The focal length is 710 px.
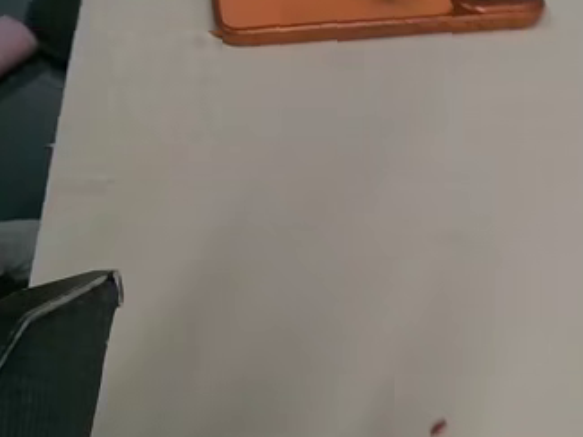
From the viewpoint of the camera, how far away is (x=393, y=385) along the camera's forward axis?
0.213 meters

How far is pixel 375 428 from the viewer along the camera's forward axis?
20.5 cm

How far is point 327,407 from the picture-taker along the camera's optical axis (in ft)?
0.690

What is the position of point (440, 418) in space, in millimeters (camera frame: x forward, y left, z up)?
(205, -44, -59)

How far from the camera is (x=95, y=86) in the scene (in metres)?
0.308

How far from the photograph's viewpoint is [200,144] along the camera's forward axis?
0.939 ft

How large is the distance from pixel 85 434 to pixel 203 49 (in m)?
0.257

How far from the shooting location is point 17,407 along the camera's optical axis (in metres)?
0.070

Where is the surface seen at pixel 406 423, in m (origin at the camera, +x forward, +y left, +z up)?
(0.205, -0.034, -0.061)

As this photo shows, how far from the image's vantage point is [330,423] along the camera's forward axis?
0.680 feet

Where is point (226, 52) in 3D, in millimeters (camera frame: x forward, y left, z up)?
(322, 29, 75)

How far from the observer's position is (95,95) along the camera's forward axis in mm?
304

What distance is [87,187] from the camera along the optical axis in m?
0.271
